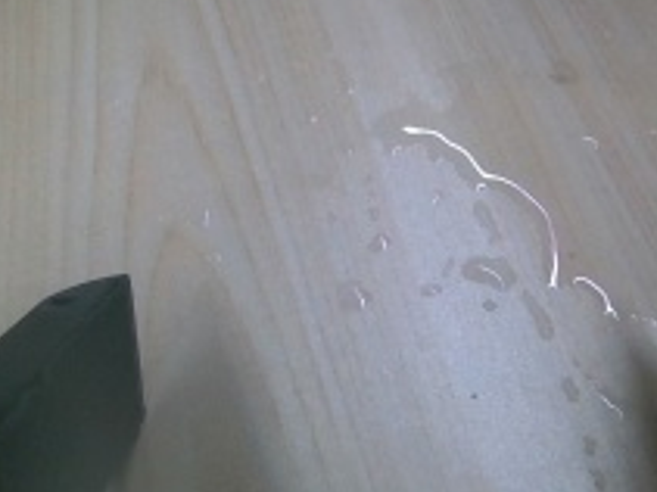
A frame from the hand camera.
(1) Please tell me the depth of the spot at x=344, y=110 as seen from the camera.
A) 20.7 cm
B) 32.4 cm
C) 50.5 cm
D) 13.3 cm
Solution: D) 13.3 cm
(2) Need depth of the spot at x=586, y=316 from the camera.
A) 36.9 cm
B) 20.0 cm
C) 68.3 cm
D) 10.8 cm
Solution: D) 10.8 cm
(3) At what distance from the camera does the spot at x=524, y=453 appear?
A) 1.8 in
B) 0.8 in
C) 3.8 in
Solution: C) 3.8 in
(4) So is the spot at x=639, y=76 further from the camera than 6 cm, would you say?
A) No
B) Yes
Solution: B) Yes
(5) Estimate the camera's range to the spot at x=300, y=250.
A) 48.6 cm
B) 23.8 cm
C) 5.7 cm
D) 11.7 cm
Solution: D) 11.7 cm
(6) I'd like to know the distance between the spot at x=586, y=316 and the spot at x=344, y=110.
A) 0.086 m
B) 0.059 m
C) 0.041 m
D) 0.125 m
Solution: B) 0.059 m
